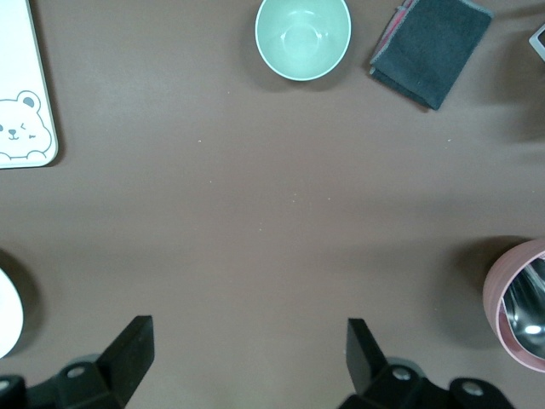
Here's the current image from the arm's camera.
depth reading for pixel x=390, y=204:
19.9 in
pixel x=191, y=159 range from camera:
19.7 in
pixel x=319, y=129 camera distance:
19.1 in
pixel x=145, y=222 depth beyond pixel x=449, y=77:
2.9 in
direct distance pixel x=245, y=72–pixel x=449, y=77:
11.1 in
camera range to pixel x=342, y=177:
19.7 in
depth to pixel x=245, y=72:
18.6 in
Euclidean pixel x=191, y=159–pixel x=319, y=129:
7.8 in
